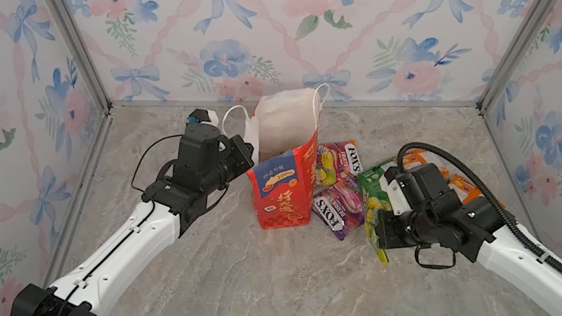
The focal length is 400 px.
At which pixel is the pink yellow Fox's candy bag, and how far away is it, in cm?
(337, 162), 106.3 cm
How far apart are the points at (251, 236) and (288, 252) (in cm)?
9.5
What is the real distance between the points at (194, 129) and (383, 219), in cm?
36.6
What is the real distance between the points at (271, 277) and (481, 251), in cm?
47.8
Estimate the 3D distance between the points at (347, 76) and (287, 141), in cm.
32.5
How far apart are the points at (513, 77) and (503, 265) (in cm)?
81.4
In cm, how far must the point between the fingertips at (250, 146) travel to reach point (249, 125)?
4.7
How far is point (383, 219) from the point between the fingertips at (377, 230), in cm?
11.0
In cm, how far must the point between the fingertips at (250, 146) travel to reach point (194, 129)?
20.7
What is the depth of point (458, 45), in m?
1.11
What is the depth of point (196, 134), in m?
0.62
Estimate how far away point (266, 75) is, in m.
1.20
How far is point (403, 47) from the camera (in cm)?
112.4
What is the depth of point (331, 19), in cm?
105.5
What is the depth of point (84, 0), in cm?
100.1
